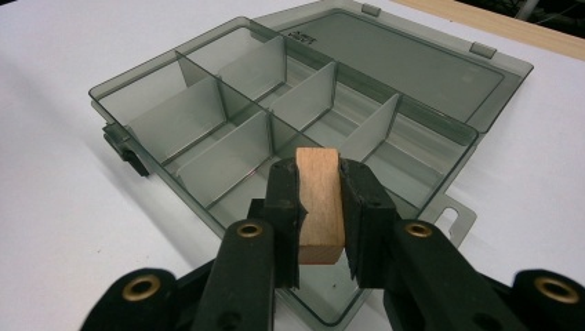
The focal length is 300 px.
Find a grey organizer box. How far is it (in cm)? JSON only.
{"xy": [330, 75], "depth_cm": 20.1}
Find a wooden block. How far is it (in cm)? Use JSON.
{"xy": [322, 243], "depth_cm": 7.6}
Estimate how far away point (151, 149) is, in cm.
18.6
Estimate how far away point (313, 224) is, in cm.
7.8
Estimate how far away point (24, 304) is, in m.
0.148
